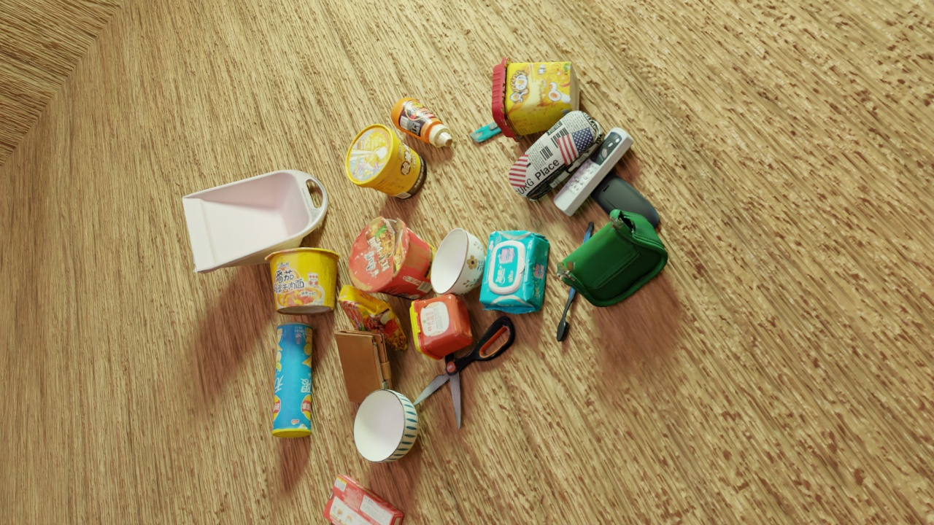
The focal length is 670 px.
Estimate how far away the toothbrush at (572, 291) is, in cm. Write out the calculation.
Opposite edges: (590, 222), (559, 341)
Physical span across the line of sight ≈ 18.4 cm
Span in pixels = √((590 − 559)² + (341 − 222)²) = 123 px
Distance = focal length × physical span ÷ span in pixels = 670 × 18.4 ÷ 123 = 100.2 cm
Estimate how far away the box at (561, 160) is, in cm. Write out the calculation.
Opposite edges: (517, 192), (593, 118)
Physical span across the line of sight ≈ 16.4 cm
Span in pixels = √((593 − 517)² + (192 − 118)²) = 106 px
Distance = focal length × physical span ÷ span in pixels = 670 × 16.4 ÷ 106 = 103.7 cm
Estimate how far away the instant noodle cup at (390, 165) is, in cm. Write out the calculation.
Opposite edges: (346, 151), (426, 176)
Physical span across the line of sight ≈ 15.4 cm
Span in pixels = √((426 − 346)² + (176 − 151)²) = 84 px
Distance = focal length × physical span ÷ span in pixels = 670 × 15.4 ÷ 84 = 122.8 cm
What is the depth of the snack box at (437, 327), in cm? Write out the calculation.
Opposite edges: (441, 295), (441, 359)
Physical span across the line of sight ≈ 10.2 cm
Span in pixels = 359 − 295 = 64 px
Distance = focal length × physical span ÷ span in pixels = 670 × 10.2 ÷ 64 = 106.8 cm
